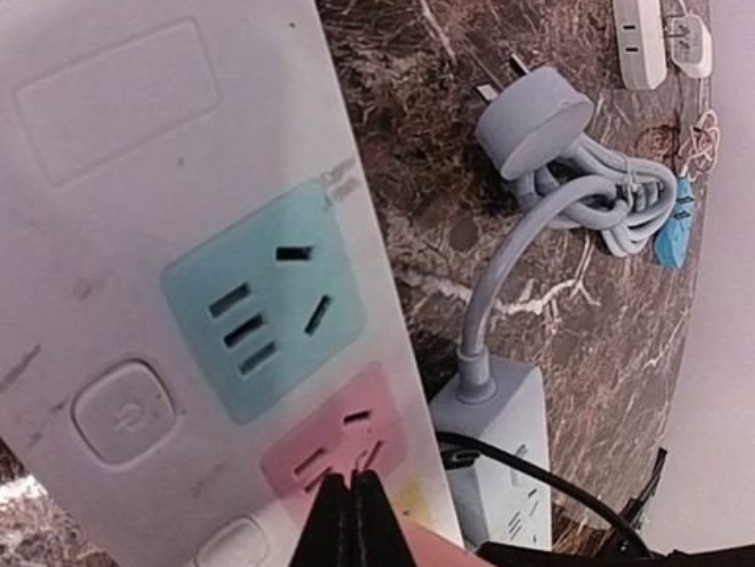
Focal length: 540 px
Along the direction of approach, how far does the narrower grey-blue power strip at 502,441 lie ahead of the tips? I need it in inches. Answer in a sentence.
The along-axis distance from the fingertips to the narrower grey-blue power strip at 502,441 works out to 2.2 inches.
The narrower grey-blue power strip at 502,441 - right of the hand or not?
yes
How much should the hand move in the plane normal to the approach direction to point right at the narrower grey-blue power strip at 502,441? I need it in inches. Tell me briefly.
It's 2.0 inches to the right and 2.0 inches down.
